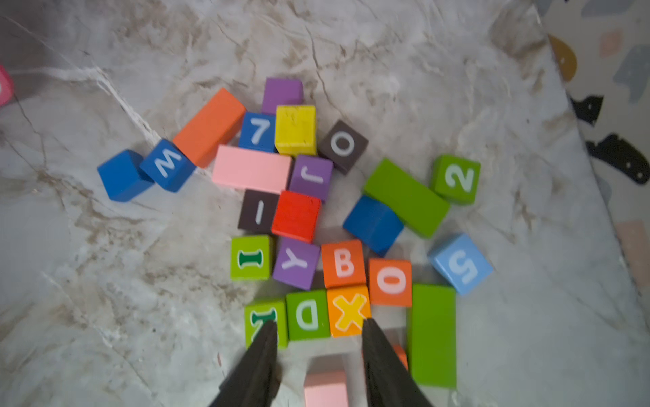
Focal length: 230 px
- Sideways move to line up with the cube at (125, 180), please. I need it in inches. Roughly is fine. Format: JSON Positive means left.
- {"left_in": 6}
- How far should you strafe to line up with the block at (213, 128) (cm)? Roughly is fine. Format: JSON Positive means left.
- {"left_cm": 9}
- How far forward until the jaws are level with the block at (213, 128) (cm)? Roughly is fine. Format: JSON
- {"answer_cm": 13}
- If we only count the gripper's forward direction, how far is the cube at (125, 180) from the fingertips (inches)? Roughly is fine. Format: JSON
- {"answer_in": 4}
